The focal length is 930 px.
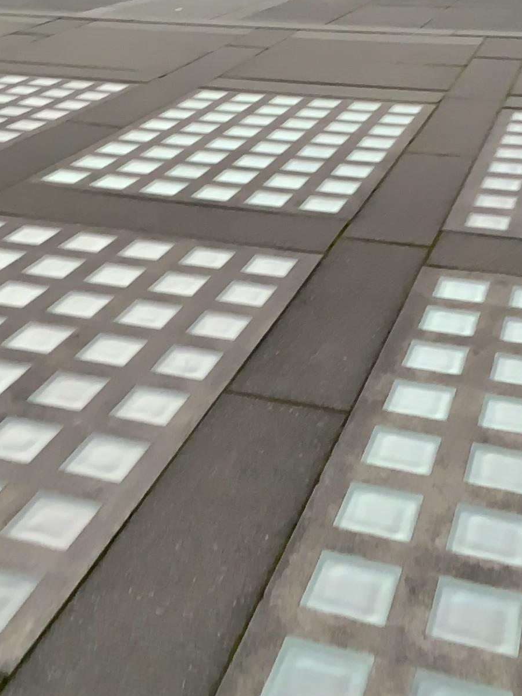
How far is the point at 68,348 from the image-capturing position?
9.98 ft

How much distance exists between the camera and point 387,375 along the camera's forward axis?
9.45 feet

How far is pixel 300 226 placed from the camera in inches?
157

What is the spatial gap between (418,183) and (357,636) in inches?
114

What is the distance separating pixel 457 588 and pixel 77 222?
2577 millimetres

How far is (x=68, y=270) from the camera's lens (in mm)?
3604

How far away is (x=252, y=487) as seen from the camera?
7.81 feet

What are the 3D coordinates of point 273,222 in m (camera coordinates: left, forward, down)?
(-0.06, 4.02, -0.55)

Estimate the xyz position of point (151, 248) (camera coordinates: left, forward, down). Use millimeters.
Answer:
(444, 3776, -407)

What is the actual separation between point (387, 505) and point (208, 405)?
653 mm

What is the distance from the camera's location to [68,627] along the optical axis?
1.98 metres

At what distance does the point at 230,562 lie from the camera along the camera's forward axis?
2145mm

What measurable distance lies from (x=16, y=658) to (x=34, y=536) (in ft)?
1.24

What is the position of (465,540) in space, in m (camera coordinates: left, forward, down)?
(-0.48, 2.20, 0.45)

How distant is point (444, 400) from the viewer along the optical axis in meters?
2.75

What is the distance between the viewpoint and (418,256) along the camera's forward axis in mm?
3682
